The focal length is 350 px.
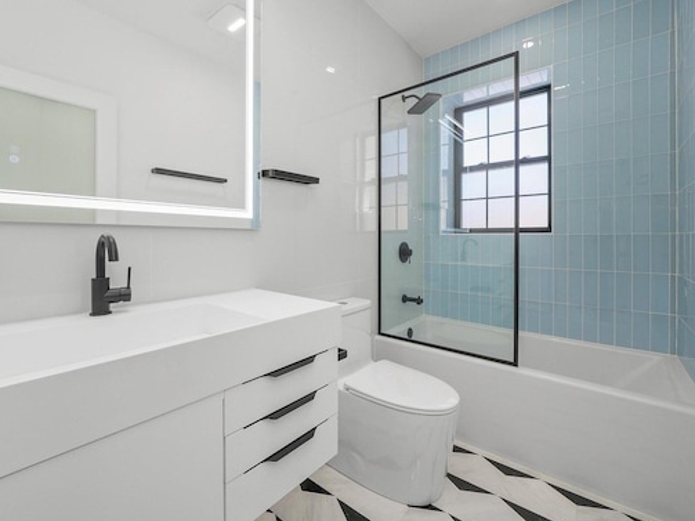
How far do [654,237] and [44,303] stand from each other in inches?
118

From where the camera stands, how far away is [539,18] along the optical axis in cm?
247

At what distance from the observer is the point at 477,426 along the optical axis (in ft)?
6.55

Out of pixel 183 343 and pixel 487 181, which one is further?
pixel 487 181

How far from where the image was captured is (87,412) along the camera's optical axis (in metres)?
0.63

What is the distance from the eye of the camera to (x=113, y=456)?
2.23 ft

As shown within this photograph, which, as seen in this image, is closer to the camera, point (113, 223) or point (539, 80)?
point (113, 223)

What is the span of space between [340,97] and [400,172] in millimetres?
631

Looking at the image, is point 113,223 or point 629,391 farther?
point 629,391

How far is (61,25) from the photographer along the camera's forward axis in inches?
39.7

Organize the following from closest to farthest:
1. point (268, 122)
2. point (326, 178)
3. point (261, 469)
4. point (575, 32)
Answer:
point (261, 469) → point (268, 122) → point (326, 178) → point (575, 32)

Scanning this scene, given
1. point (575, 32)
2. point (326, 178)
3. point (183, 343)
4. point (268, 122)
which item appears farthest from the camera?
point (575, 32)

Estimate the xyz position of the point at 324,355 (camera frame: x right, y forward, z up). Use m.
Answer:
(-0.09, 1.21, -0.32)

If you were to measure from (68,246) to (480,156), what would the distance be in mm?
2089

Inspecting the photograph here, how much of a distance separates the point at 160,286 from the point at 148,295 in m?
0.05

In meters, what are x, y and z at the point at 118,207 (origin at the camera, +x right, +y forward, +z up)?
(-0.79, 1.14, 0.18)

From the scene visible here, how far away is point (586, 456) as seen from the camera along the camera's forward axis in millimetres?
1700

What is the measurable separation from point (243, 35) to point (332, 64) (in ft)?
2.06

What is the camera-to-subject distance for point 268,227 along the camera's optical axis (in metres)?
1.66

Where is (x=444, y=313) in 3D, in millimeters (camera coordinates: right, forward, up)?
(644, 2449, -350)

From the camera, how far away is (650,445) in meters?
1.57

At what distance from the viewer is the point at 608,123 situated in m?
2.30

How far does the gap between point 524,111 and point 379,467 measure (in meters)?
2.49
